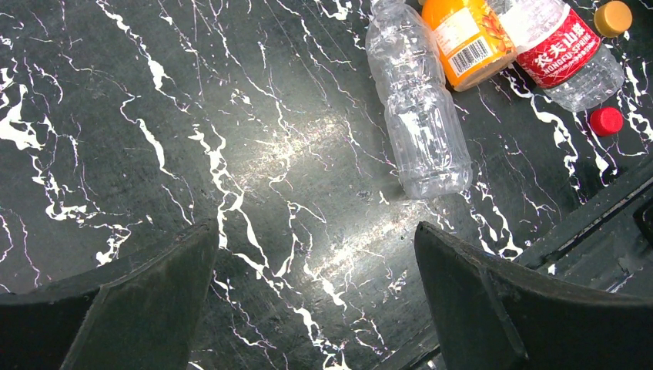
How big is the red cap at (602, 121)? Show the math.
Physical size ≈ 3.4 cm
Edge pixels: (590, 121), (622, 121)
Apparent size = 622 − 590 = 32 px
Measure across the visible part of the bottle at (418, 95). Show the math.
Physical size ≈ 5.3 cm
Edge pixels: (384, 105), (445, 88)
Apparent size = √((445 − 384)² + (105 − 88)²) = 63 px
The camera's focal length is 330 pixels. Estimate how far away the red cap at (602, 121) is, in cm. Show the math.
Distance = focal length × physical size ÷ apparent size = 330 × 3.4 ÷ 32 = 35.1 cm
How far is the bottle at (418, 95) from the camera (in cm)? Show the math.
Distance = focal length × physical size ÷ apparent size = 330 × 5.3 ÷ 63 = 27.8 cm
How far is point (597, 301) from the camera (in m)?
0.059
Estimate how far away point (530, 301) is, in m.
0.068
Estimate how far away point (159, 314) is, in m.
0.098
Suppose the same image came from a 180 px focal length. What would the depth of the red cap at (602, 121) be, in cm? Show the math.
Distance = focal length × physical size ÷ apparent size = 180 × 3.4 ÷ 32 = 19.1 cm
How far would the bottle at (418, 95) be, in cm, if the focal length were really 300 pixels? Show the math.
Distance = focal length × physical size ÷ apparent size = 300 × 5.3 ÷ 63 = 25.2 cm
